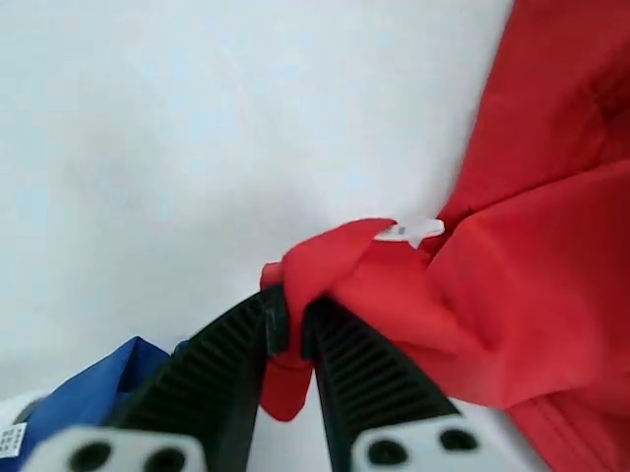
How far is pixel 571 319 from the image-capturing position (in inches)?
6.48

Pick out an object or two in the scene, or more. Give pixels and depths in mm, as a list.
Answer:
- small white label [409,231]: 191 mm
- red shirt [532,255]: 169 mm

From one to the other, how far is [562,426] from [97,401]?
0.624 feet

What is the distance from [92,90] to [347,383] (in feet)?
0.76

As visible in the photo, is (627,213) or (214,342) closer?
(214,342)

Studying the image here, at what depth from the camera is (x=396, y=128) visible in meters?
0.20

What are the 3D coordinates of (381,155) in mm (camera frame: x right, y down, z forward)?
(31, -37, 205)

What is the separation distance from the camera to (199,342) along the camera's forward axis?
10.6cm

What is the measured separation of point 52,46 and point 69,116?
1.69 inches

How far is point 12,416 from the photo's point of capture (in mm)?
204

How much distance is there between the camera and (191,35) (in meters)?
0.23

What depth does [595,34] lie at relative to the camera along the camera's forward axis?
6.93 inches

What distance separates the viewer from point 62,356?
0.863 feet

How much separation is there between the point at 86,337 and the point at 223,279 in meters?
0.10

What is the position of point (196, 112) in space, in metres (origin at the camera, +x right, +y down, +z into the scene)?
(-0.062, -0.064, 0.231)

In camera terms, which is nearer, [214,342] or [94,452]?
[94,452]

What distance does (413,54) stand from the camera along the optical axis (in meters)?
0.20

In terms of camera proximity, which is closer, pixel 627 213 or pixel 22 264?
pixel 627 213
